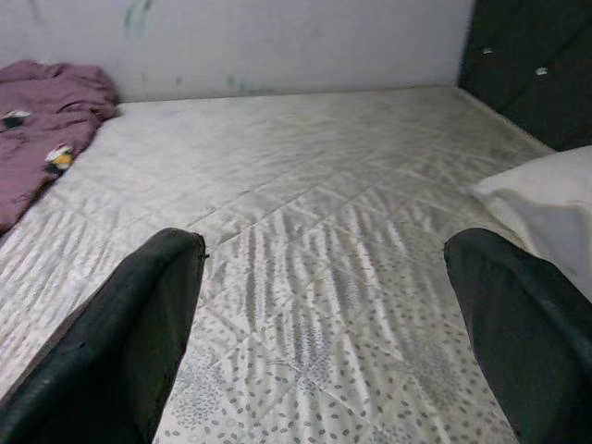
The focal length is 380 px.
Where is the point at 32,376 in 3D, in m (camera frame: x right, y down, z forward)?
(-0.036, 0.021, 0.051)

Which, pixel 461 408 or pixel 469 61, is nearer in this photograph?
pixel 461 408

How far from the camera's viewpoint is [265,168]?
921mm

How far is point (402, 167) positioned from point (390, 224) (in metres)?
0.24

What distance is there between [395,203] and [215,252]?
38.5 centimetres

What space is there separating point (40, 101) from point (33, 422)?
1.36 metres

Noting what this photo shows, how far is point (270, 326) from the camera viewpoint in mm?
543

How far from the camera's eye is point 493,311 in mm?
83

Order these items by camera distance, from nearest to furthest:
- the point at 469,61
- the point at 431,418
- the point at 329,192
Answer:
the point at 431,418 → the point at 329,192 → the point at 469,61

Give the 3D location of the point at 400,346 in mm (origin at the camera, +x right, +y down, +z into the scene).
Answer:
(141, 174, 512)

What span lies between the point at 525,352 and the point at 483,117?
4.094 ft

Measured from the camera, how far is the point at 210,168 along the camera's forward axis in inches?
36.43

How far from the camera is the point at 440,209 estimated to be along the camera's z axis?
0.78m

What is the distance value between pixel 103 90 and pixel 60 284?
2.759 feet

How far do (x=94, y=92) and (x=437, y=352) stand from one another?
4.018ft

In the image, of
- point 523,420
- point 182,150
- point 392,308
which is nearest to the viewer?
point 523,420

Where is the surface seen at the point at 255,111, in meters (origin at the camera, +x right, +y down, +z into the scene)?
(-0.136, -0.349, 1.232)

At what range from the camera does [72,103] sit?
1.14 m

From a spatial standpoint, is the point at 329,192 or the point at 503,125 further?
the point at 503,125

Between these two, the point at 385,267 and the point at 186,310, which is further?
the point at 385,267

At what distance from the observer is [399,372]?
0.48 m

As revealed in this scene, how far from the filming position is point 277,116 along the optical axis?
119.3 centimetres

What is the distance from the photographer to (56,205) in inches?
31.76
